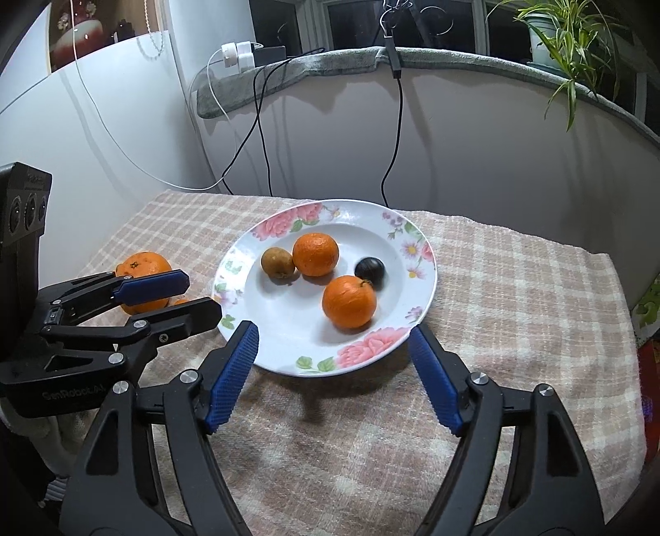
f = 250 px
The range from the camera to the spot at pixel column 189, row 137 is 0.51 metres.
The camera is separated from the spot at pixel column 226, row 327 by 0.16 metres.
Of the spot at pixel column 284, row 352 and the spot at pixel column 408, row 151, the one farther from the camera is the spot at pixel column 408, row 151.
The spot at pixel column 310, row 307 is at a depth of 0.20 metres.
Of the spot at pixel column 505, row 215 and the spot at pixel column 188, row 131, the shallower in depth is the spot at pixel column 505, row 215.
